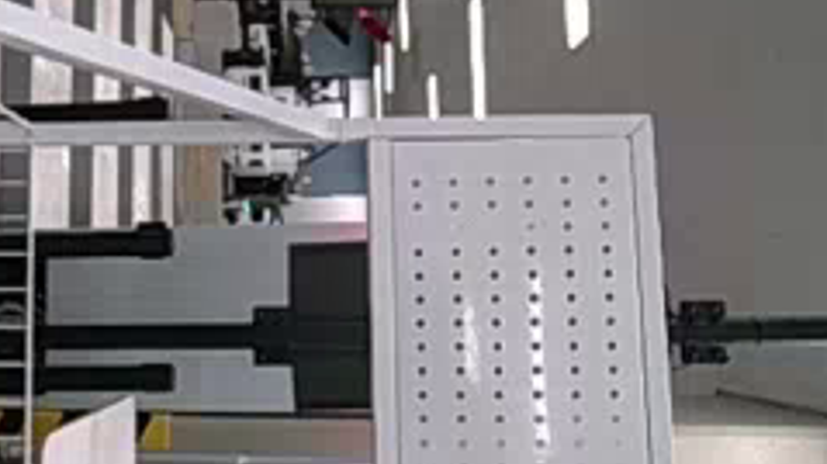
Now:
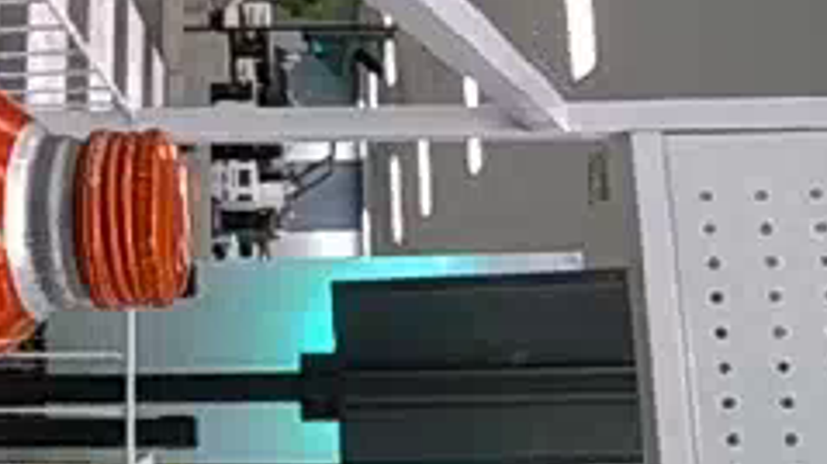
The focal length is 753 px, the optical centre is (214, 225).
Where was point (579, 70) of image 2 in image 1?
[574, 39]
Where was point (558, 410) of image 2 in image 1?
hidden
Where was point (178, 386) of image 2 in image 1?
[157, 337]
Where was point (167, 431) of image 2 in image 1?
[150, 377]
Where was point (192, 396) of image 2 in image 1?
[168, 346]
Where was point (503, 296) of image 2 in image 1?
hidden
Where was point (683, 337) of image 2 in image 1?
[393, 279]
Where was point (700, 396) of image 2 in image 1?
[402, 318]
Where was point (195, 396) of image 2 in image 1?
[170, 346]
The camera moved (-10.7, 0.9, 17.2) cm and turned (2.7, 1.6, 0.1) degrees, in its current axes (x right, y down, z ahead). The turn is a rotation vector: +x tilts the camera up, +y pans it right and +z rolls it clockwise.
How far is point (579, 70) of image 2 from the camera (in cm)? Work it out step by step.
In image 1: (574, 39)
Lens distortion: small
Corrected for the turn = (574, 39) rotated by (-2.7, -1.6, -0.1) degrees = (545, 78)
Disparity in x = 545 - 579 = -34 px
Pixels from centre = 545 - 214 = 331 px
Depth = (focal length * move right - pixels from centre * move ahead) / disparity = (753 * (-10.7) - 331 * 17.2) / (-34) = (-8057.1 - 5693.2) / (-34) = -13750.3 / (-34) = 404.4 cm
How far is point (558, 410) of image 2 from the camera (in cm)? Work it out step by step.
In image 1: hidden, so can't triangulate
Estimated depth: about 121.5 cm
